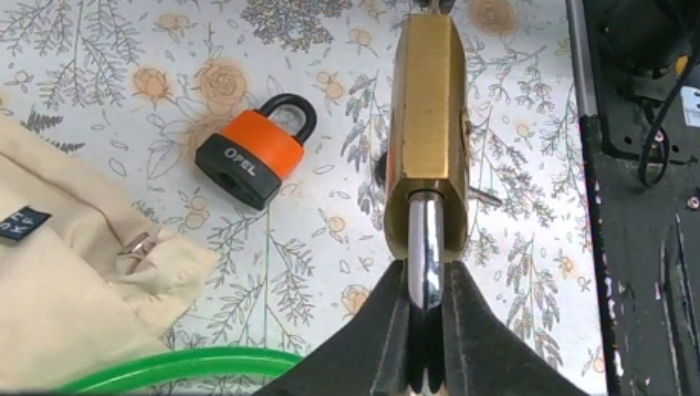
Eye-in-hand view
Depth reading at the spot at column 11, row 9? Roughly is fine. Answer in a sentence. Answer: I'd estimate 39 cm.
Depth reading at the spot at column 430, row 277? Roughly is fine. Answer in a sentence. Answer: I'd estimate 12 cm.
Depth reading at the spot at column 616, row 190? Roughly is fine. Answer in a sentence. Answer: I'd estimate 43 cm.
Depth reading at the spot at column 370, row 269? Roughly is fine. Answer in a sentence. Answer: I'd estimate 38 cm.
Depth reading at the spot at column 89, row 49? Roughly is fine. Answer in a sentence. Answer: I'd estimate 39 cm.
Depth reading at the spot at column 300, row 38? Roughly is fine. Answer in a sentence. Answer: I'd estimate 43 cm.
